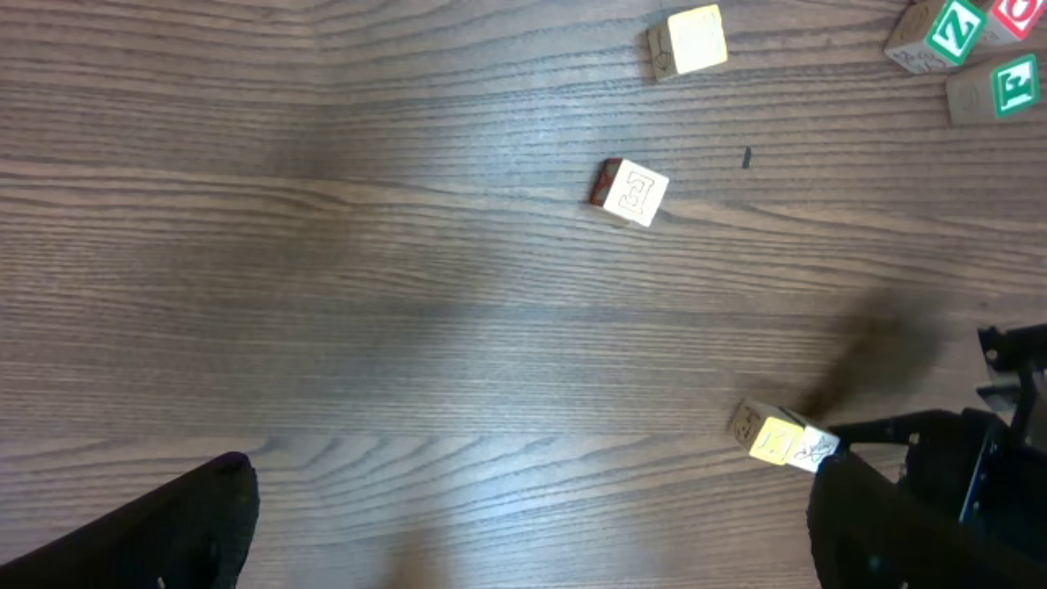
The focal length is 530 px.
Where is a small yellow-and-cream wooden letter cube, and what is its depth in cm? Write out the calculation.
Location: (689, 43)
Endpoints: (652, 52), (721, 32)
Size in the image = √((721 - 652)² + (52 - 32)²) = 72 px
True size ≈ 3.7 cm
Distance = focal length · true size / size in the image = 530 · 3.7 / 72 = 27.2 cm
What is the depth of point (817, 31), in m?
0.32
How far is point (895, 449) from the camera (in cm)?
38.6
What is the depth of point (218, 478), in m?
0.08
